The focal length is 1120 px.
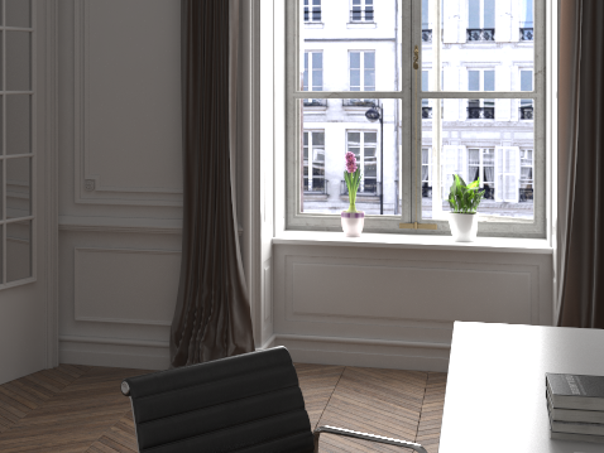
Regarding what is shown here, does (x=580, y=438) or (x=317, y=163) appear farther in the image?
(x=317, y=163)

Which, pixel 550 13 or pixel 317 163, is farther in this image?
pixel 317 163

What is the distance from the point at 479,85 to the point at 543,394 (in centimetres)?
641

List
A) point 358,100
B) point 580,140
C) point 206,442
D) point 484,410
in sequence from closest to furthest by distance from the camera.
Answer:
1. point 206,442
2. point 484,410
3. point 580,140
4. point 358,100

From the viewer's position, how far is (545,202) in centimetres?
639

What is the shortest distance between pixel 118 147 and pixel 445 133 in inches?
154

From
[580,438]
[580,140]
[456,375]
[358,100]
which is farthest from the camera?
[358,100]

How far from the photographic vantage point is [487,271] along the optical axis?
6.16 meters

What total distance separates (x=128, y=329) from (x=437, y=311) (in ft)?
5.50

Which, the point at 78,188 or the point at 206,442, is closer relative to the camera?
the point at 206,442

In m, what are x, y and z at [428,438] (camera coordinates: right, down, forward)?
(0.54, 0.91, 5.11)

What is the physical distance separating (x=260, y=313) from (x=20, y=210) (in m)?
1.38

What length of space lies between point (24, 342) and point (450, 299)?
2.28 m

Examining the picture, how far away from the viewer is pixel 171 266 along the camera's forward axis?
607 centimetres

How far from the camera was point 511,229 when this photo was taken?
253 inches

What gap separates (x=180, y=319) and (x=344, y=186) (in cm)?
369

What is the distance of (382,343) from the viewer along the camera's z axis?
20.6ft

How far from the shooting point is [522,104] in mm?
9126

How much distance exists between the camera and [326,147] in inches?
369

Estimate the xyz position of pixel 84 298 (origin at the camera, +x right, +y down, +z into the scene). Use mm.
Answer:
(-1202, 400, 6164)

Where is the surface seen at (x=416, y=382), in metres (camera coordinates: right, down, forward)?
(0.58, 0.80, 6.02)

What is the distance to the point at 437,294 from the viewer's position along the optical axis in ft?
20.4

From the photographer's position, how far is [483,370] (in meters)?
3.24
